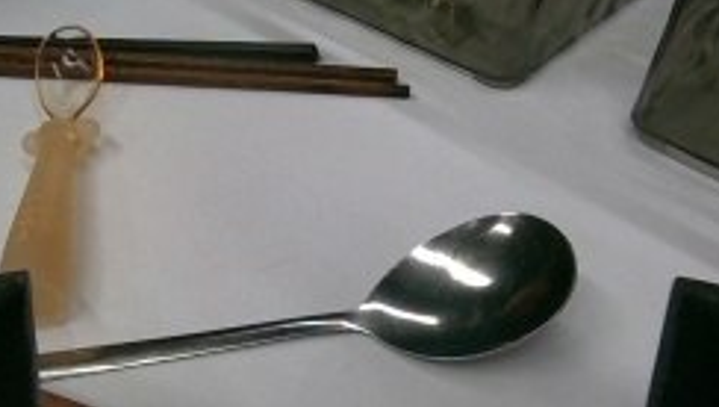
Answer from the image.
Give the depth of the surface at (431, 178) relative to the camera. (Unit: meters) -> about 0.198 meters
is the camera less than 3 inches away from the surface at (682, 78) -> no
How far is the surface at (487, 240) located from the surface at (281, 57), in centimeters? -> about 12.2 centimeters
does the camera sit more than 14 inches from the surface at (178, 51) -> no
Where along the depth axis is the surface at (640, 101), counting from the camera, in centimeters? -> about 20.4 centimeters
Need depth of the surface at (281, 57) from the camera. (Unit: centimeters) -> about 24.1 centimeters
